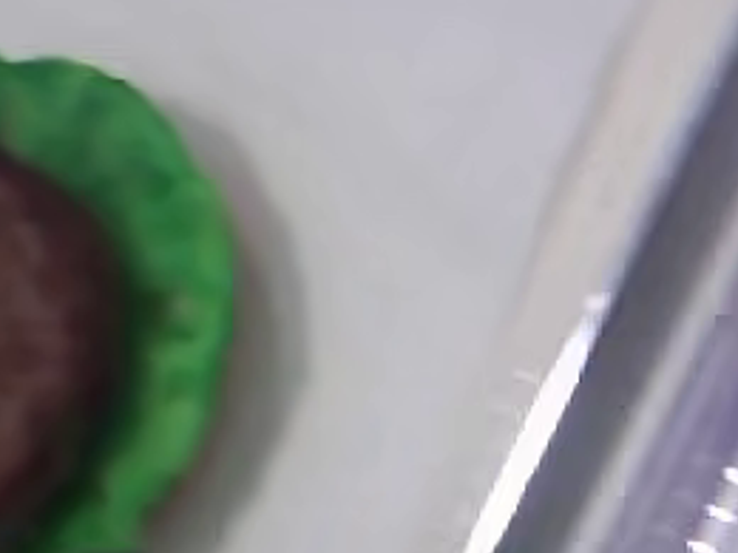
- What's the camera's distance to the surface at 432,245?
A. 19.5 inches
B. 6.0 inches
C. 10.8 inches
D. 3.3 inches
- C.
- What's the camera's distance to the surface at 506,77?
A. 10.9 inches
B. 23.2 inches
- A.
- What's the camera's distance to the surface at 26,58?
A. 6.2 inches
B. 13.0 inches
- B.
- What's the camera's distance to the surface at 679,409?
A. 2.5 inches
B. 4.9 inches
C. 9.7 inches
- C.
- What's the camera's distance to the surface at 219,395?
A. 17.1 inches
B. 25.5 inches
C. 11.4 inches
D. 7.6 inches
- C.
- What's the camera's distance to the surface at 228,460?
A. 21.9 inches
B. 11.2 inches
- B.
